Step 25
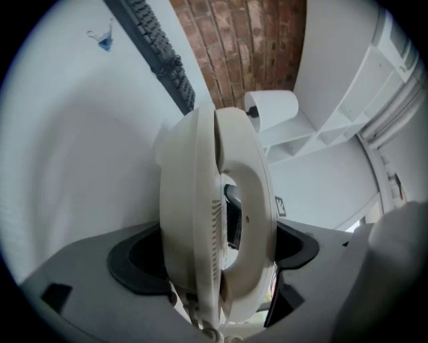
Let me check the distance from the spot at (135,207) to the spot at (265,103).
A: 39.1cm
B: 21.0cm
A
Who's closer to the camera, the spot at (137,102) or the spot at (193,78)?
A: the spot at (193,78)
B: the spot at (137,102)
B
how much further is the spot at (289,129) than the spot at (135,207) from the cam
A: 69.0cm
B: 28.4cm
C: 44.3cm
B
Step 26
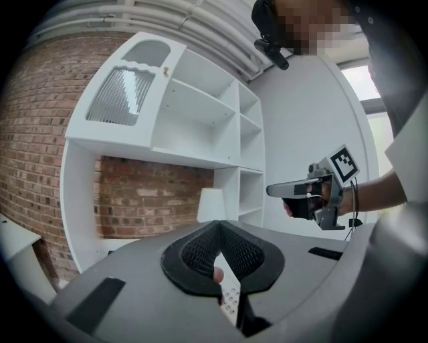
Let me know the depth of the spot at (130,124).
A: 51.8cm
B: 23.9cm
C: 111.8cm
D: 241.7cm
B
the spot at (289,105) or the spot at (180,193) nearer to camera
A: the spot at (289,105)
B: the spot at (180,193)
B
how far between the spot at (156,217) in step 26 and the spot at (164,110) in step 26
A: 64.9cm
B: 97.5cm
A
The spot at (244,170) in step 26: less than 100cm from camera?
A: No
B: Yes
B
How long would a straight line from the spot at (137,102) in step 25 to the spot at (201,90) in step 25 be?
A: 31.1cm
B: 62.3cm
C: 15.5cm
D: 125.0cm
A
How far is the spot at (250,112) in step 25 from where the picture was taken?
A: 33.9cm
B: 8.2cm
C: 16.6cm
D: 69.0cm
A
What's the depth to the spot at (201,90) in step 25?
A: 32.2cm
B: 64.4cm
A
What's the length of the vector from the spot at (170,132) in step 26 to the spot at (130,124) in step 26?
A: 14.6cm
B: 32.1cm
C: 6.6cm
B
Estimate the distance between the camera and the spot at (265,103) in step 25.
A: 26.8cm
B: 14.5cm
A
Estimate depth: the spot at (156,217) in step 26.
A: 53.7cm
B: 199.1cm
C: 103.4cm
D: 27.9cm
A
